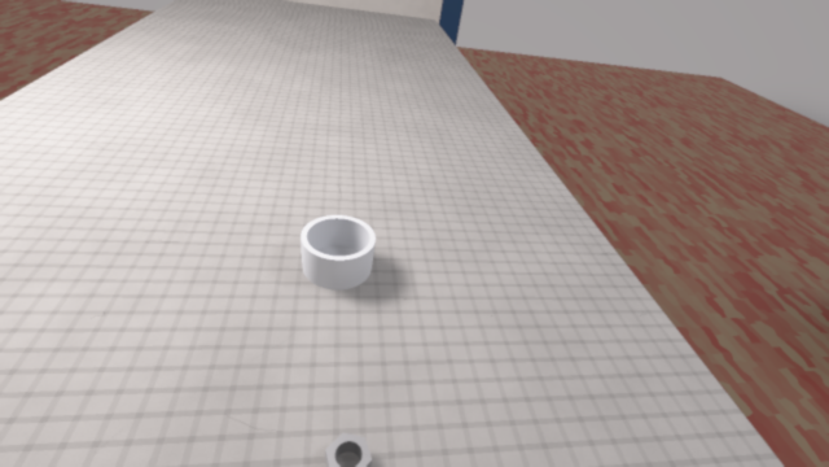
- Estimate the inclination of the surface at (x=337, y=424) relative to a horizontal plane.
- 0°.
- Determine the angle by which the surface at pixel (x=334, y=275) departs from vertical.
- 2°.
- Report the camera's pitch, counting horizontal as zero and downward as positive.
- 36°.
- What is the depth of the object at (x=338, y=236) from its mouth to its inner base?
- 2.5cm.
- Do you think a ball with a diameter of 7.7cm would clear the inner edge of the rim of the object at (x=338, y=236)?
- No.
